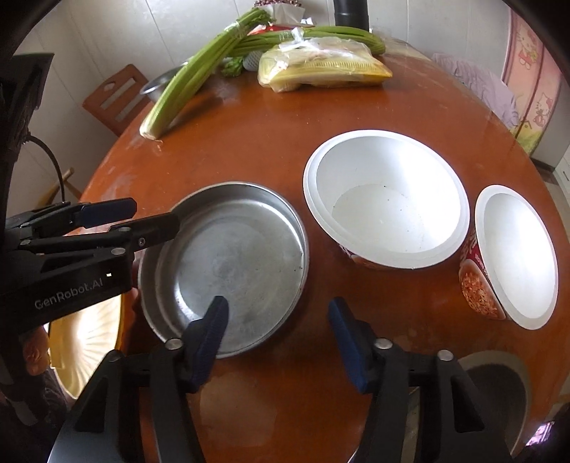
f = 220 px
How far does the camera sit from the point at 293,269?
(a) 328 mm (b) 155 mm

b

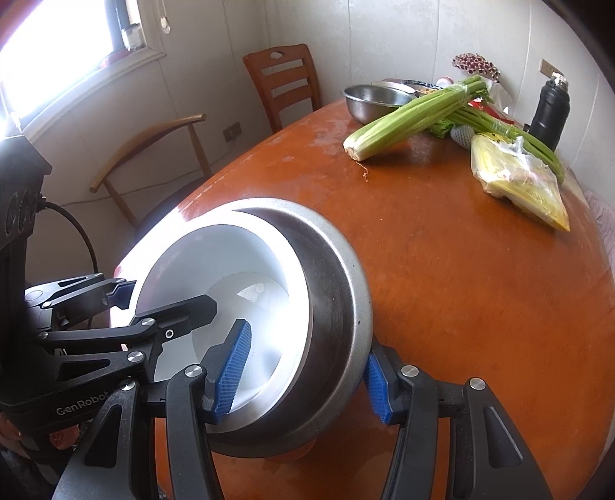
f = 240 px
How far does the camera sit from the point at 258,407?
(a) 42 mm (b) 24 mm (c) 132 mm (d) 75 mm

d

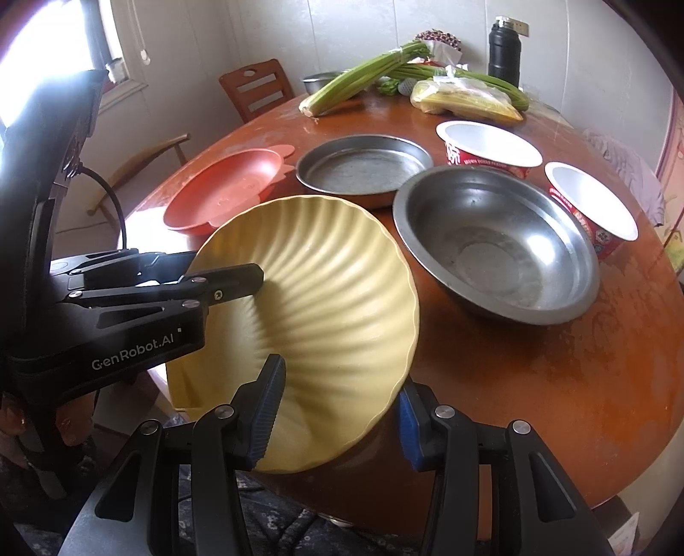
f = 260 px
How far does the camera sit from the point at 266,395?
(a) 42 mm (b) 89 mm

b

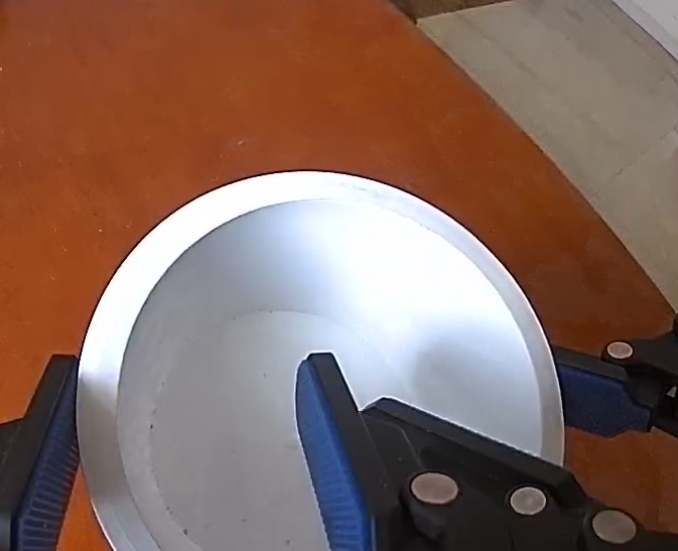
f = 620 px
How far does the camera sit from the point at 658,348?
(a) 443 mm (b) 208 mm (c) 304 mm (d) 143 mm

d

